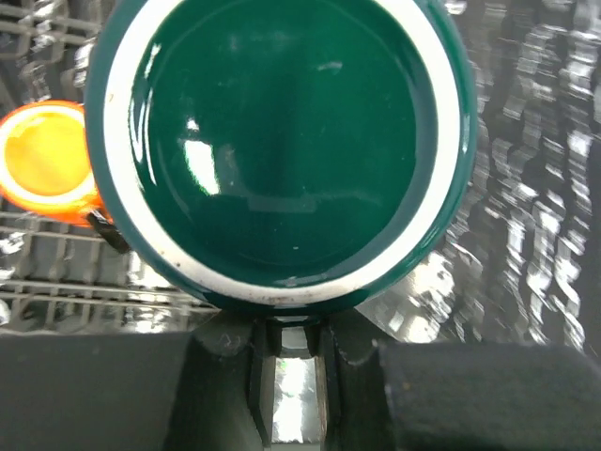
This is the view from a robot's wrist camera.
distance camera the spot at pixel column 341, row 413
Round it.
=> Approx. 7 cm.
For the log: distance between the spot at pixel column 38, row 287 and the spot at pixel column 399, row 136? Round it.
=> Approx. 37 cm.
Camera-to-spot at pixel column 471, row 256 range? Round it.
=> Approx. 42 cm.
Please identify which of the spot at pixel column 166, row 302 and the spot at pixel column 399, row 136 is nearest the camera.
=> The spot at pixel column 399, row 136.
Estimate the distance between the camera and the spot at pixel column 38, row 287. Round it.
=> Approx. 33 cm.
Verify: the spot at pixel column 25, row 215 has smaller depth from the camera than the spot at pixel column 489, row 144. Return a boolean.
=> True
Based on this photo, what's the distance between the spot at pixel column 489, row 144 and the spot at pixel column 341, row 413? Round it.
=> Approx. 45 cm.
